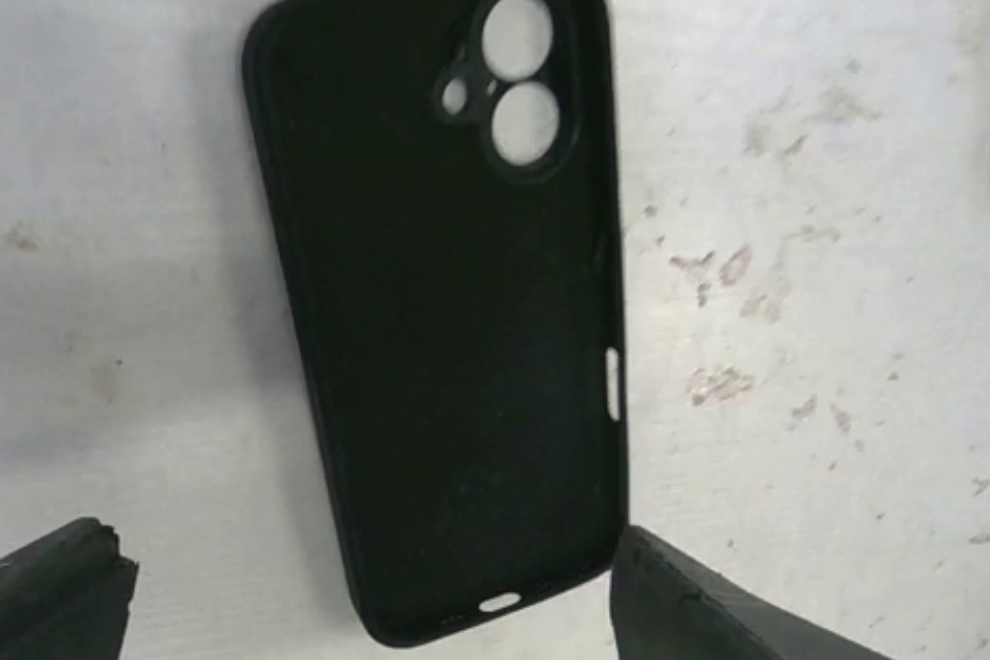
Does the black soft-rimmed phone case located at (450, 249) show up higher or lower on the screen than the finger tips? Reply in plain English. In the picture, the black soft-rimmed phone case located at (450, 249) appears higher than the finger tips.
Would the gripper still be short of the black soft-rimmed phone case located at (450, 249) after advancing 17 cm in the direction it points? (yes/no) No.
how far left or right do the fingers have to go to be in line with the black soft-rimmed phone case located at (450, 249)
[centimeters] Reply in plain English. I need to move sideways to line up with the black soft-rimmed phone case located at (450, 249), and the move is 1.7 cm right.
